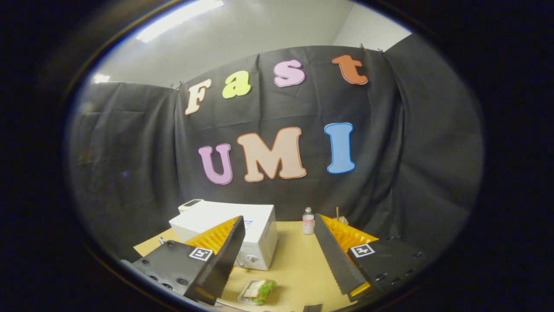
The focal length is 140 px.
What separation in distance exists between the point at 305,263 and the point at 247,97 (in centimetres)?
102.3

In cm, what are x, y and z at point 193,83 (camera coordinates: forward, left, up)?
(85.3, 72.8, 72.4)

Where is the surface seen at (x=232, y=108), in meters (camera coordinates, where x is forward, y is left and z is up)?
(0.779, 0.289, 0.350)

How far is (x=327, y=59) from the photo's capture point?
614 mm

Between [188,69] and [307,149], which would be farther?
[188,69]

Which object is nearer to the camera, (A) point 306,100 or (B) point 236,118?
(A) point 306,100

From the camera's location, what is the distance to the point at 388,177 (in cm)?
63.4

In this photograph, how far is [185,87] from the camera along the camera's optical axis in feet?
2.868

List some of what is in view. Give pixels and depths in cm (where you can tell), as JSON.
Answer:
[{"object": "sandwich", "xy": [258, 290]}, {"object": "table", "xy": [298, 264], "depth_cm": 42.6}]

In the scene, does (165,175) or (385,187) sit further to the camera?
(165,175)

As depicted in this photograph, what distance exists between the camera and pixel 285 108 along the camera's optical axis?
710mm

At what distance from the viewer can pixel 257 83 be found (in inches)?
28.58

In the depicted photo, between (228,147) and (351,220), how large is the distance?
3.069 ft

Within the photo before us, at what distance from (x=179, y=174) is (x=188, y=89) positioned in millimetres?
829

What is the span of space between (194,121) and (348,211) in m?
1.263

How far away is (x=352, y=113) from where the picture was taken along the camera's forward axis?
25.09 inches

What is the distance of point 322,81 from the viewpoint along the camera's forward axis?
2.120 feet

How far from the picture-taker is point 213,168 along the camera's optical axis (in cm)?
86.0
